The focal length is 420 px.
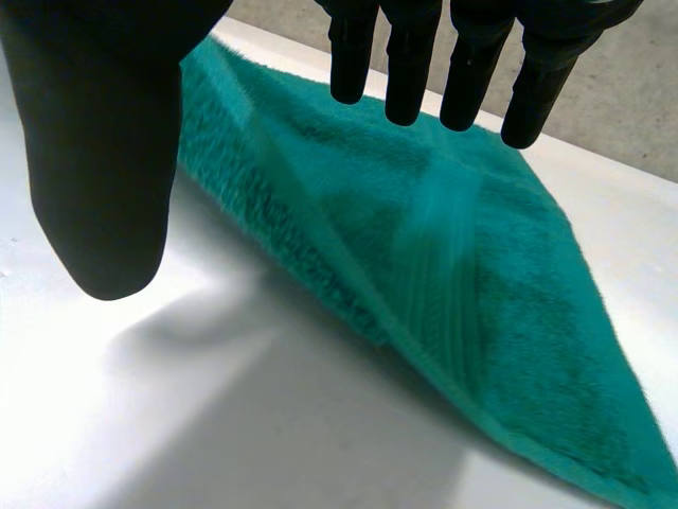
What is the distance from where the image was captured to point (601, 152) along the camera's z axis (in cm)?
56.5

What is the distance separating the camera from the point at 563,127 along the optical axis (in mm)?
577

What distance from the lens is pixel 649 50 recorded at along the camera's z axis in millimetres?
502

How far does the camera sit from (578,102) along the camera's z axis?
1.828 ft

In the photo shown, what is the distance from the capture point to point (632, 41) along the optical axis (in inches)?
19.92

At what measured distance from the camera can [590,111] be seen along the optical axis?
1.823 ft

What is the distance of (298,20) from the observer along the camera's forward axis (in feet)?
2.29

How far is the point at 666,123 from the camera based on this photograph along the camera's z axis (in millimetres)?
521
